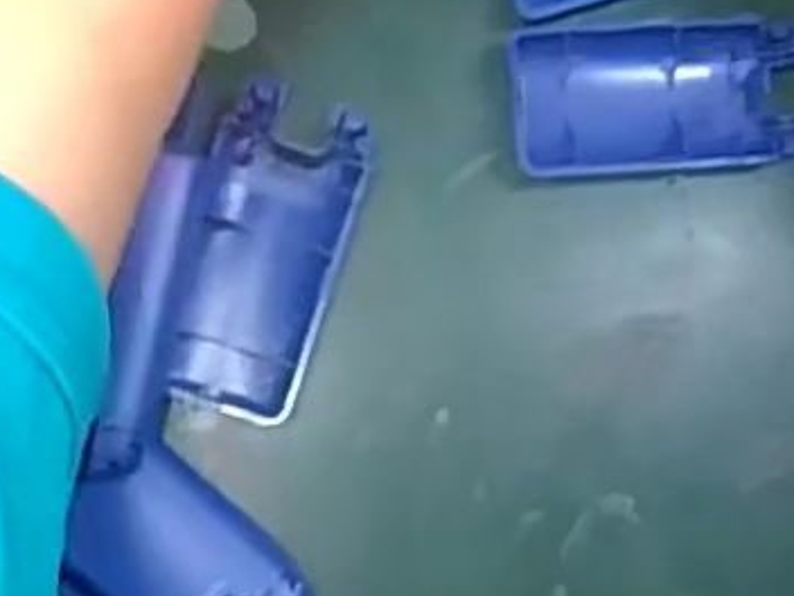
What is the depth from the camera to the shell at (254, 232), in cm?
40.1
